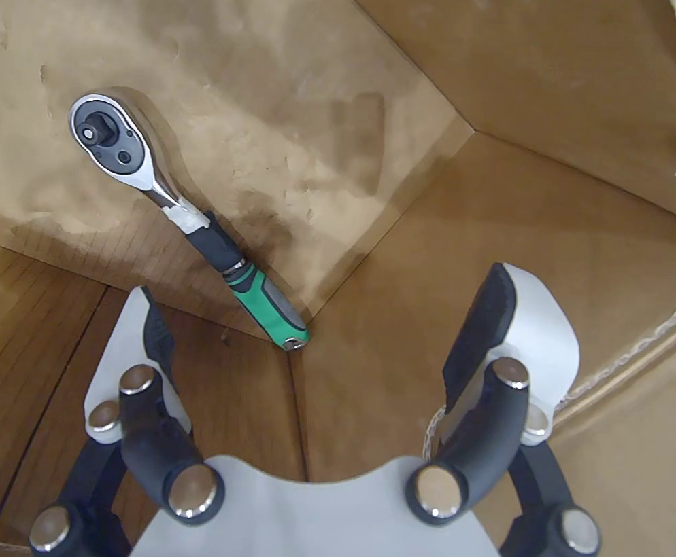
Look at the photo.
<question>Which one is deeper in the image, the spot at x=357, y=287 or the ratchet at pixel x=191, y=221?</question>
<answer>The spot at x=357, y=287.</answer>
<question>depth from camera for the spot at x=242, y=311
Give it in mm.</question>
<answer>256 mm.</answer>
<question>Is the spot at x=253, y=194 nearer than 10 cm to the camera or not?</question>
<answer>No.</answer>
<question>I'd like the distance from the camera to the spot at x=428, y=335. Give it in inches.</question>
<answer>7 in.</answer>
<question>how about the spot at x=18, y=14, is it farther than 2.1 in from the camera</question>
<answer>Yes.</answer>
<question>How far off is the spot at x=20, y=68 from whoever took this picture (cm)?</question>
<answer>13 cm.</answer>
